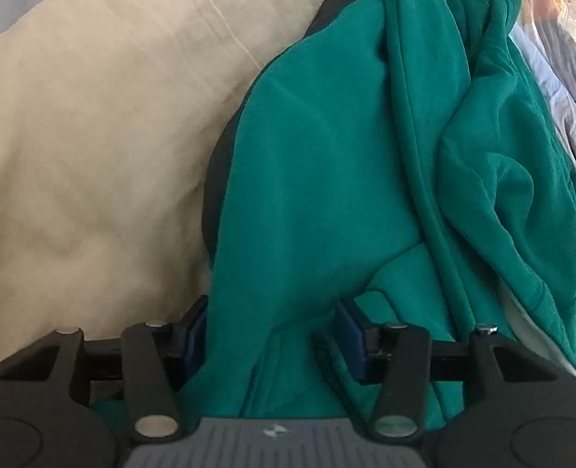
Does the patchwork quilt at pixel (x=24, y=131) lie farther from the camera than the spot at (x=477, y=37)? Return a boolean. false
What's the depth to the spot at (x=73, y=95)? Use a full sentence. Relative to the camera, the spot at (x=73, y=95) sits at a depth of 14.6 cm.
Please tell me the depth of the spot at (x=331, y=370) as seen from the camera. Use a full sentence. The spot at (x=331, y=370) sits 16.4 cm from the camera.
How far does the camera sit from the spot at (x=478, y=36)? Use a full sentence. The distance from the camera to the spot at (x=478, y=36) is 33.3 cm.
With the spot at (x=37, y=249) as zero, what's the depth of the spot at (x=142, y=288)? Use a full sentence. Relative to the spot at (x=37, y=249), the spot at (x=142, y=288) is further back by 2.2 cm.
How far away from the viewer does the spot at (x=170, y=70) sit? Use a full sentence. The image puts the spot at (x=170, y=70) at a depth of 17.8 cm.
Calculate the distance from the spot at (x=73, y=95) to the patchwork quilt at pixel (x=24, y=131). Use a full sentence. Between the spot at (x=73, y=95) and the patchwork quilt at pixel (x=24, y=131), the distance is 2.8 cm.
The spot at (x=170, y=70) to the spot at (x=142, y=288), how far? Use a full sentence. The spot at (x=170, y=70) and the spot at (x=142, y=288) are 10.3 cm apart.
